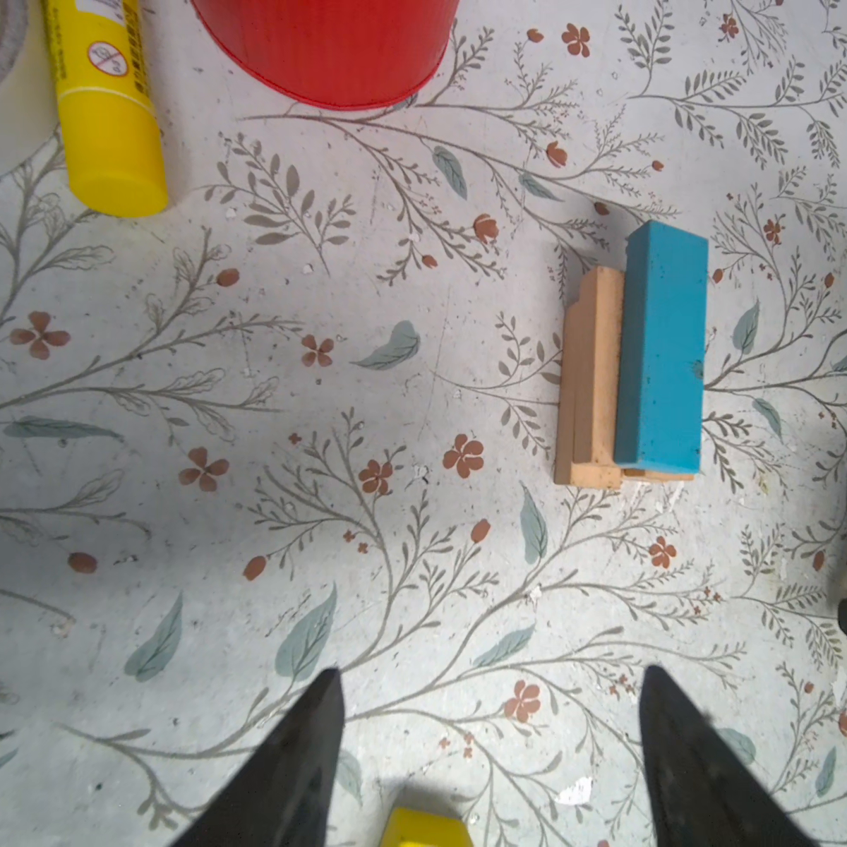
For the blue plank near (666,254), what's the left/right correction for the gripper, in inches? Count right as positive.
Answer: +3
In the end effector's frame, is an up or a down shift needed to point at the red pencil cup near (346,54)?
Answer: up
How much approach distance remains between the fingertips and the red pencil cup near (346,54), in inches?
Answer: 6
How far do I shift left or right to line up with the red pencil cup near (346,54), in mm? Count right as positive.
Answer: -49
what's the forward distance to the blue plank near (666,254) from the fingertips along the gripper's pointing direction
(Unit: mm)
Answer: 132
